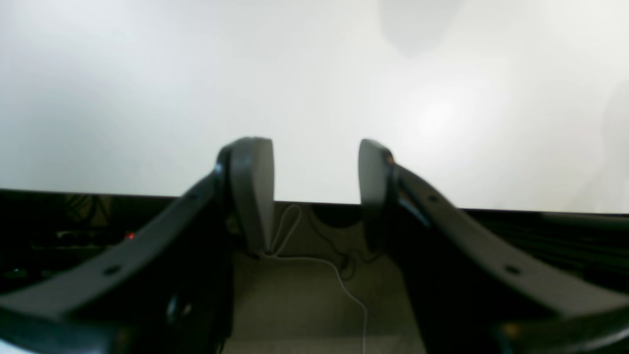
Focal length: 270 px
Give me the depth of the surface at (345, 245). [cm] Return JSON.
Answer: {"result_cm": 100.7}
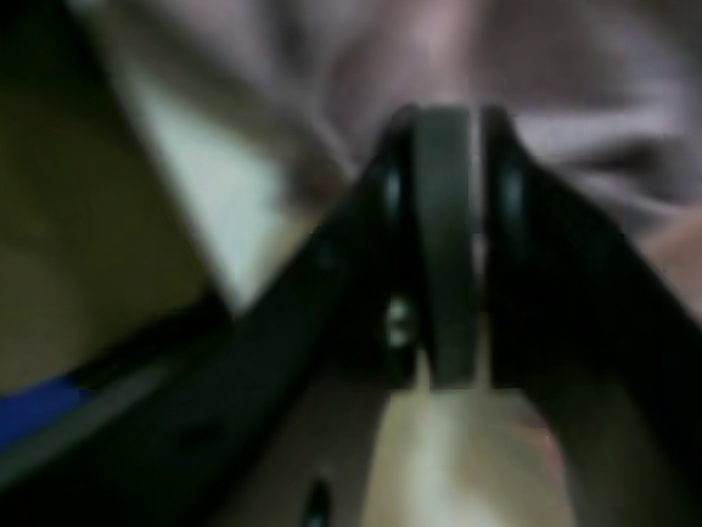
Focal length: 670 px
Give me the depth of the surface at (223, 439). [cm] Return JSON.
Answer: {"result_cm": 6.0}
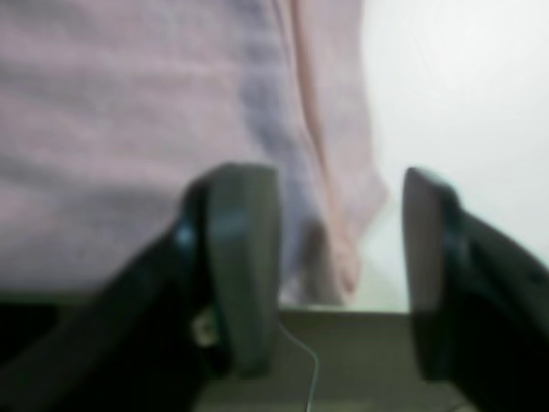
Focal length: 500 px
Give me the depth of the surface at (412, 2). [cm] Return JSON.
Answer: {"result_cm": 15.2}
